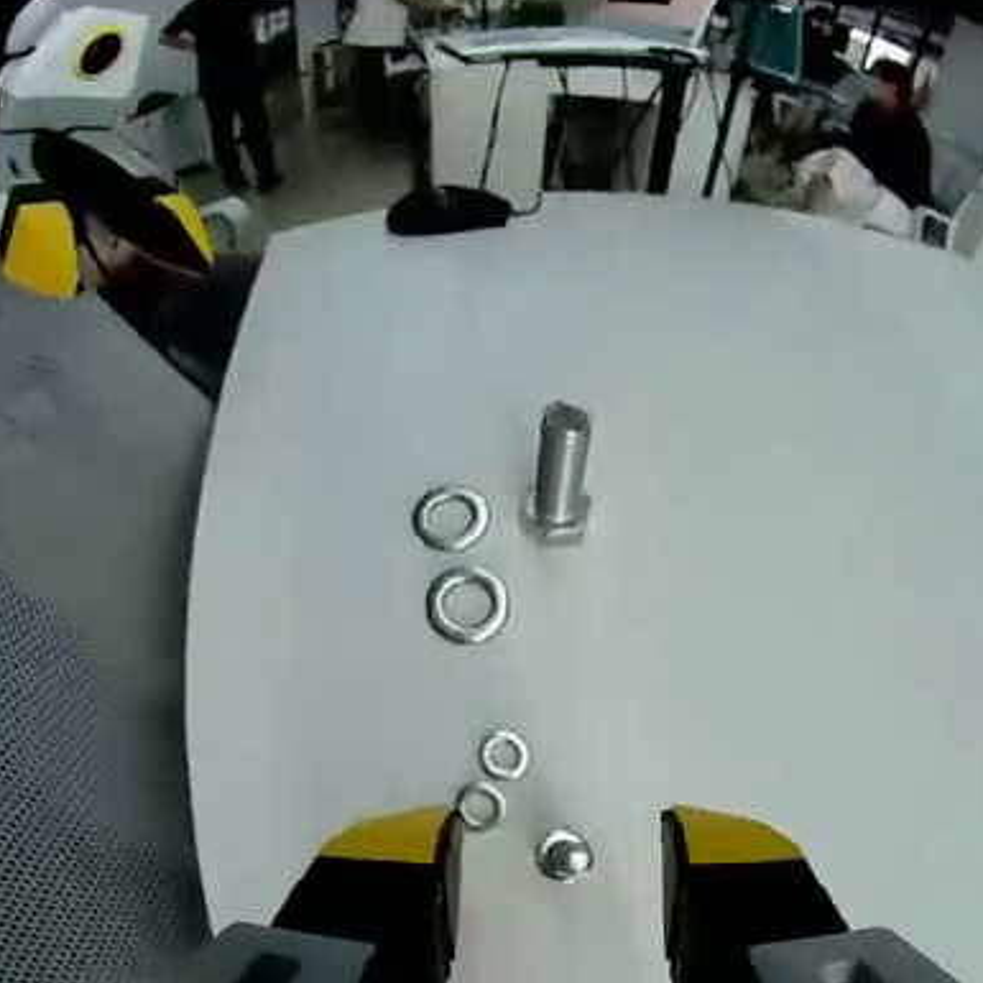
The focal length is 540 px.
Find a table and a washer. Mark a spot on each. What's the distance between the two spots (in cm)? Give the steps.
Table: pixel (838, 476), depth ≈ 28.4 cm
Washer: pixel (468, 603), depth ≈ 23.2 cm
Difference in the image plane ≈ 22.1 cm
Depth difference = 28.4 − 23.2 = 5.2 cm
Distance = √(difference in the image plane² + depth difference²) = √(22.1² + 5.2²) = 22.7 cm
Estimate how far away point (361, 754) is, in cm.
19.9
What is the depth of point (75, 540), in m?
0.187
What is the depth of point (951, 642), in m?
0.233
